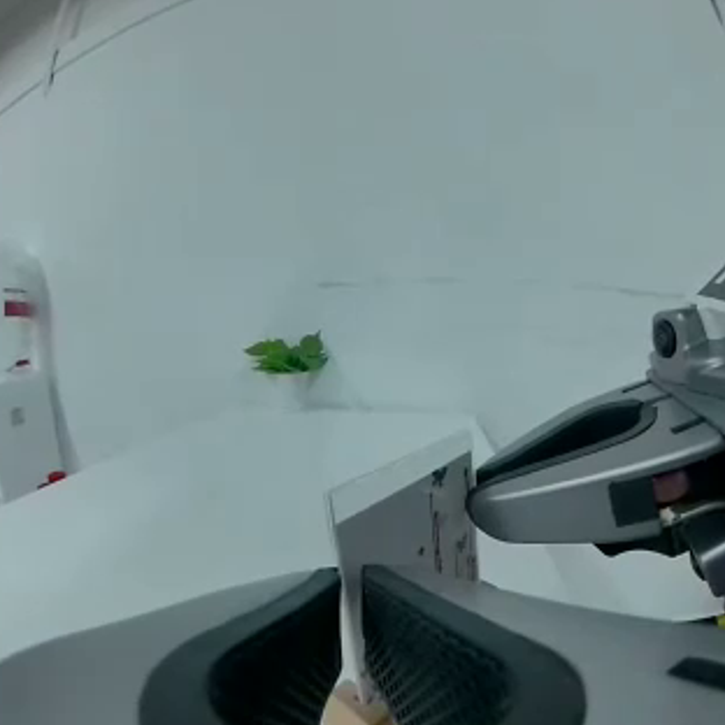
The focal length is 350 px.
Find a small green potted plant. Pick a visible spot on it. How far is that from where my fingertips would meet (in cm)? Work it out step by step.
Where the fingertips would meet: at (363, 563), depth: about 11.0 cm
Small green potted plant: at (286, 363), depth: about 79.2 cm
Ahead = object depth - fingertip depth = 79.2 - 11.0 = 68.2 cm
Right of the fingertips: about -12.7 cm
Down from the fingertips: about -14.1 cm
Straight-line distance = sqrt(ahead^2 + right^2 + down^2) = sqrt(68.2^2 + (-12.7)^2 + (-14.1)^2) = 70.8 cm
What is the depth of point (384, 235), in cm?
76.0
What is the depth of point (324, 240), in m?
0.79
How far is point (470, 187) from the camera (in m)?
0.70
